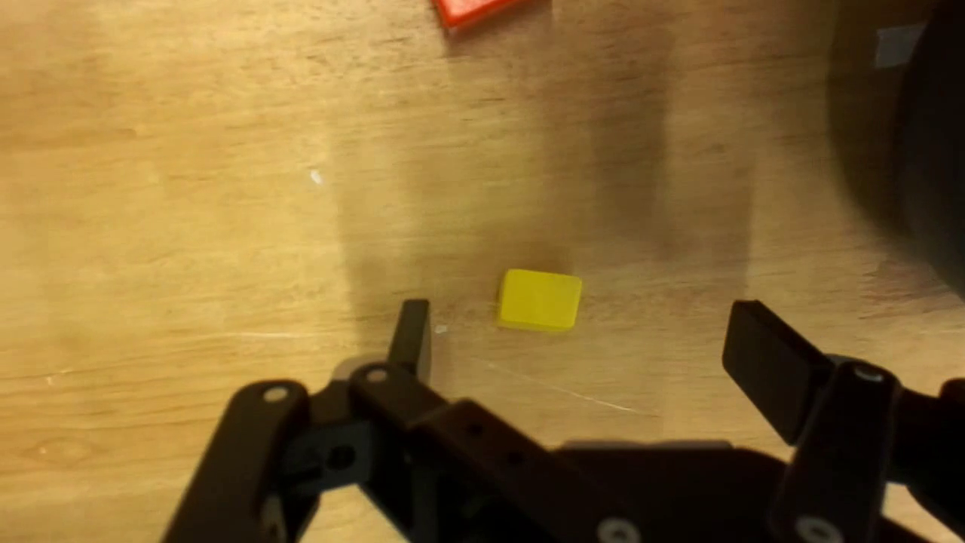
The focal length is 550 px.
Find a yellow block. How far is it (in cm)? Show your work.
Location: (540, 295)
Opposite edges: (501, 296), (578, 306)
Apparent span = sqrt((578 - 501)**2 + (306 - 296)**2) = 78 px
Physical span ~ 2.8 cm
Depth = focal length * physical span / apparent span = 550 * 2.8 / 78 = 19.7 cm
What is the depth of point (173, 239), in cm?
21.2
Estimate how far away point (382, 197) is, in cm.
20.9
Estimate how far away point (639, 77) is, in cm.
19.7
